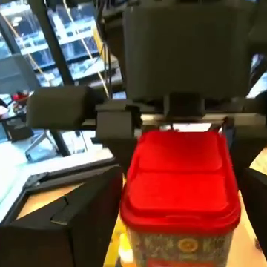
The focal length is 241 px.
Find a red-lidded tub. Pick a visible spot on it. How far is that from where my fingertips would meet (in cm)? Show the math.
Where the fingertips would meet: pixel (180, 177), depth ≈ 11.0 cm
Red-lidded tub: pixel (179, 185), depth ≈ 9.6 cm
Forward = object depth − fingertip depth = 9.6 − 11.0 = -1.4 cm
Right of the fingertips ≈ -0.2 cm
Down from the fingertips ≈ 0.1 cm
Distance = √(forward² + right² + down²) = √((-1.4)² + (-0.2)² + 0.1²) = 1.4 cm
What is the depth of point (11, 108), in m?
1.82
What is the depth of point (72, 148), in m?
2.62
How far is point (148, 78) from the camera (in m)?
0.09
